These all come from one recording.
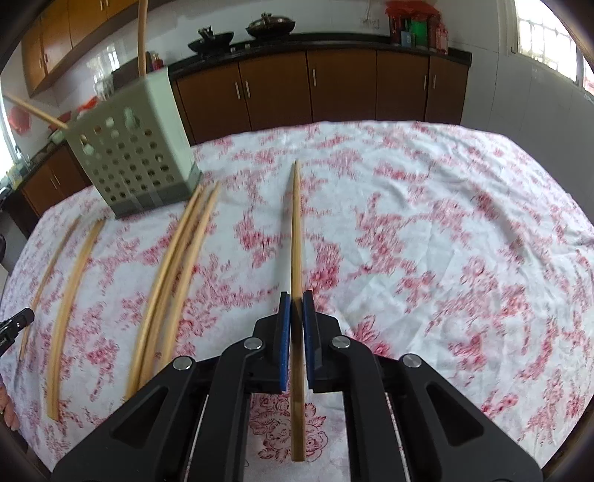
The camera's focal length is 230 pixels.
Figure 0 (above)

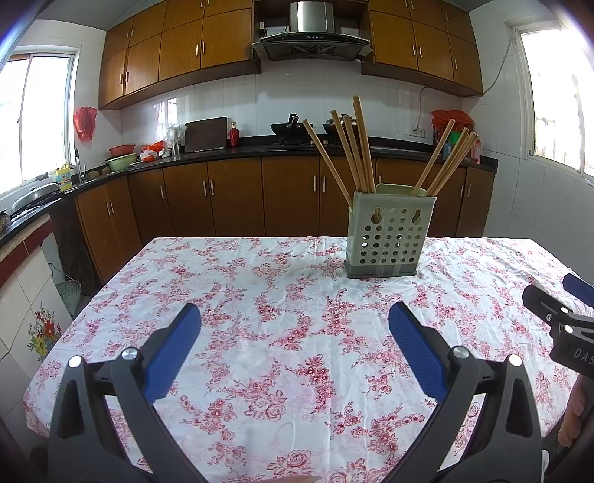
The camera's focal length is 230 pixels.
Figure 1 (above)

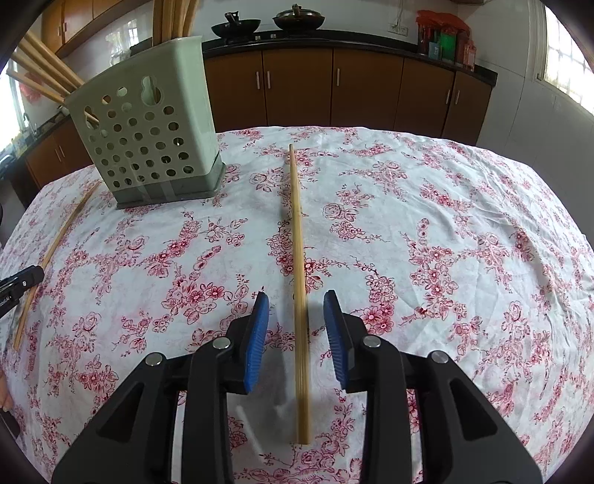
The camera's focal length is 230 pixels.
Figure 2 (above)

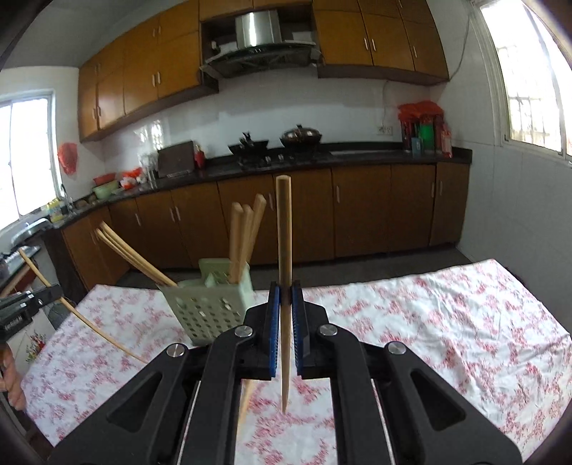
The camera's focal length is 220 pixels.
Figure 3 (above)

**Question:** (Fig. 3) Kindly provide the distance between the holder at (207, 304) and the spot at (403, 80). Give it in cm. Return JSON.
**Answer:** {"result_cm": 217.5}

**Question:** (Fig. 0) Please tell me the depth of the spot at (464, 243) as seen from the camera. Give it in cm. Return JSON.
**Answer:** {"result_cm": 15.2}

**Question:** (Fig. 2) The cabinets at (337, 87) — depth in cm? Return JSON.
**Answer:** {"result_cm": 104.6}

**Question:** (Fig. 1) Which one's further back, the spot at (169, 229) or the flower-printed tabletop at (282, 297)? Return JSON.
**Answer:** {"result": "spot at (169, 229)"}

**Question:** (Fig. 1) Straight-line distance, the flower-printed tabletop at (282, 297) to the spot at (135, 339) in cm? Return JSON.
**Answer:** {"result_cm": 21.7}

